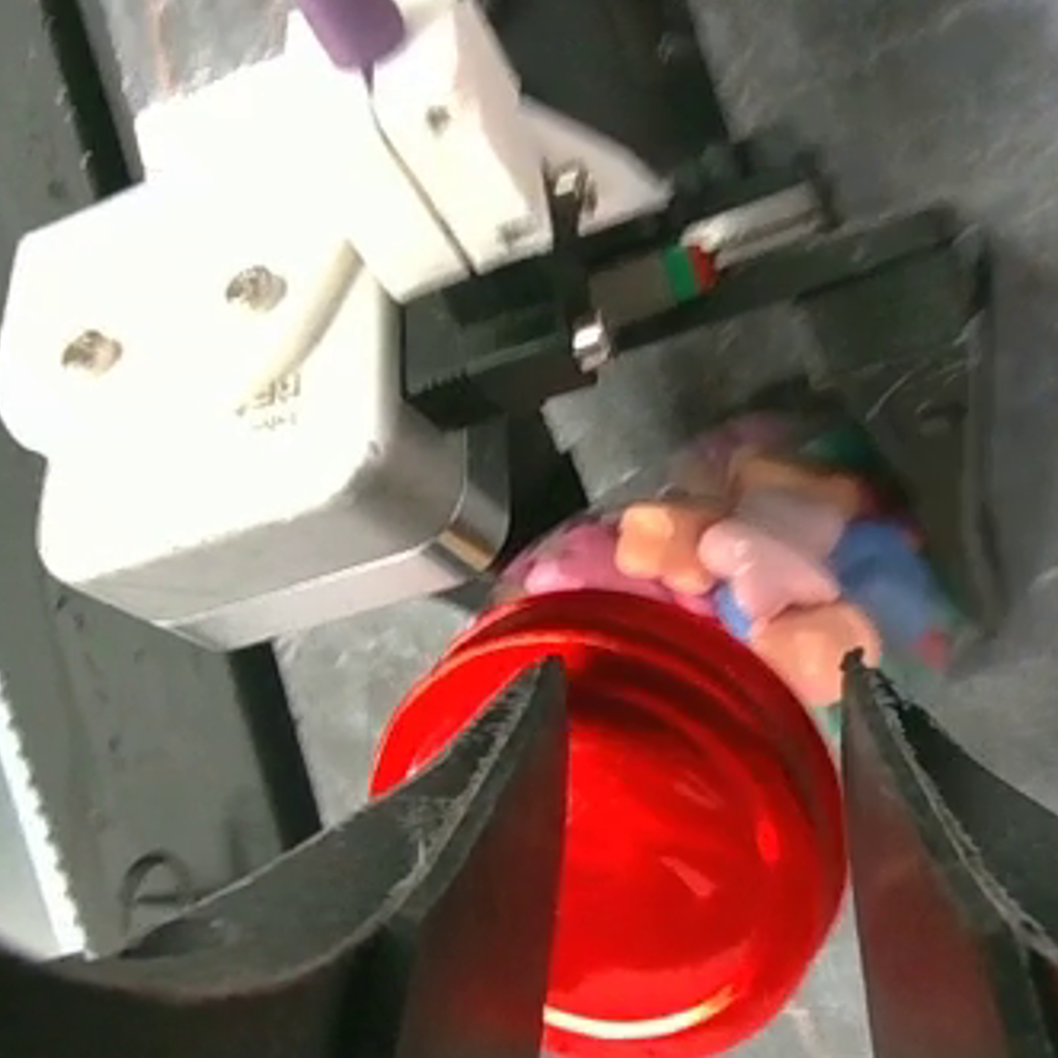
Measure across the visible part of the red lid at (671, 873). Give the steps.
Physical size ≈ 6.1 cm
Opposite edges: (495, 612), (769, 1017)
Size in pixels = √((769 - 495)² + (1017 - 612)²) = 489 px
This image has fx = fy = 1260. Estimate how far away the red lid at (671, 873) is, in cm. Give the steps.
Distance = focal length · physical size / size in pixels = 1260 · 6.1 / 489 = 15.7 cm
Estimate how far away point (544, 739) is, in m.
0.132
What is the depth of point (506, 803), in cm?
10.7
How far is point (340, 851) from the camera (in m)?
0.094
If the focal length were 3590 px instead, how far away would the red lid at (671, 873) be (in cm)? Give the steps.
Distance = focal length · physical size / size in pixels = 3590 · 6.1 / 489 = 44.8 cm
